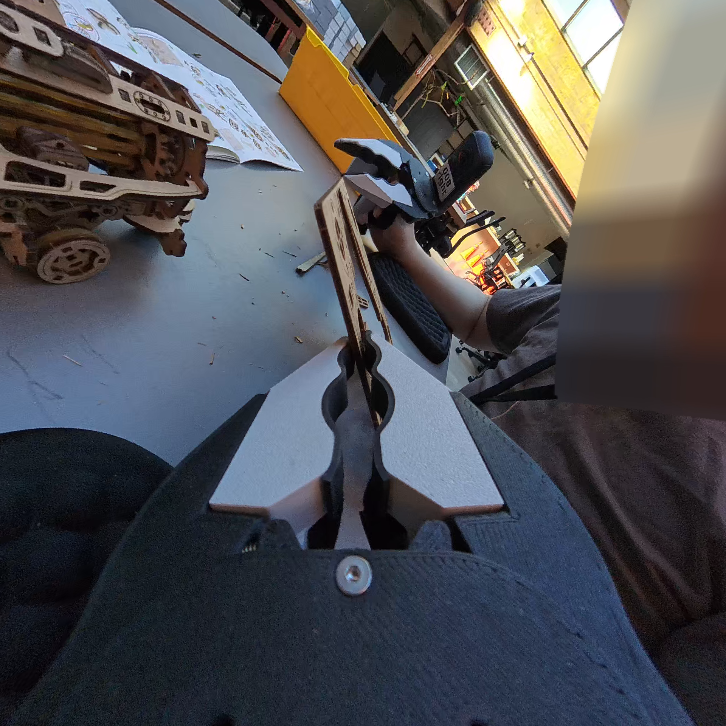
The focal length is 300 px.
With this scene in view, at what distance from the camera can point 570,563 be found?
0.180ft

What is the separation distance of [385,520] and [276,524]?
0.503ft

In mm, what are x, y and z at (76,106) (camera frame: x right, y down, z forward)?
(-97, -87, 103)

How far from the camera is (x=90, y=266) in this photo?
0.136 metres

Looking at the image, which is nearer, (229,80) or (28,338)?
(28,338)

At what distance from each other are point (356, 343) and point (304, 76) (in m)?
0.634

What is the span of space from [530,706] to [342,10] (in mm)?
3739

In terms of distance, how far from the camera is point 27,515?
8.0 centimetres

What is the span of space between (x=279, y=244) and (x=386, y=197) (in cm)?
14.7

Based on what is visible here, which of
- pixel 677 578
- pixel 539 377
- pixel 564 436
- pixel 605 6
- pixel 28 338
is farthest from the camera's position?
pixel 605 6

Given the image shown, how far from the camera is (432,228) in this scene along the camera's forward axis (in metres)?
2.344

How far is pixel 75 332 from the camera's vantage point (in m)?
0.127

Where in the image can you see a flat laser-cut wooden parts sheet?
[343, 267]

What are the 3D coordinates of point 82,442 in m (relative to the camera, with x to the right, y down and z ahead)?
(-0.089, 0.025, 0.097)

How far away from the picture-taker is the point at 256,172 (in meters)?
0.325

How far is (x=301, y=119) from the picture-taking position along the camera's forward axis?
0.559 meters

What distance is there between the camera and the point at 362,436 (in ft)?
0.748

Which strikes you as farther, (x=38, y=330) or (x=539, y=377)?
(x=539, y=377)
